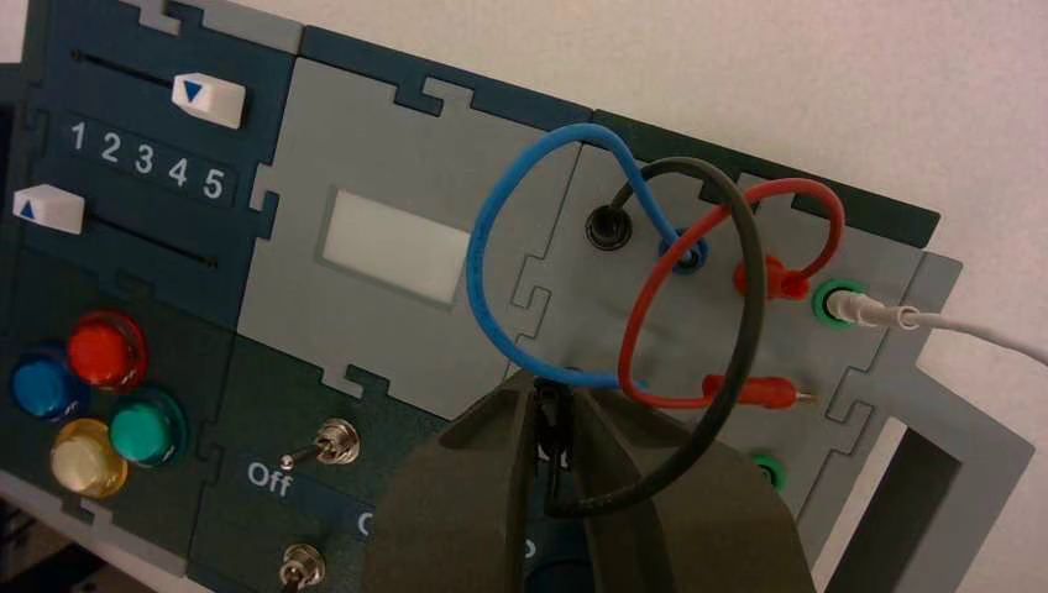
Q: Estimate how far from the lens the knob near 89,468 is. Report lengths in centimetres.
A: 20.1
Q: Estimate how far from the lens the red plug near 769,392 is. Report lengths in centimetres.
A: 14.4
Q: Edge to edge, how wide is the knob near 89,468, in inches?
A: 1.0
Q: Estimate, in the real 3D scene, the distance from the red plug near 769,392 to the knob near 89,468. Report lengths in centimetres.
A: 24.5
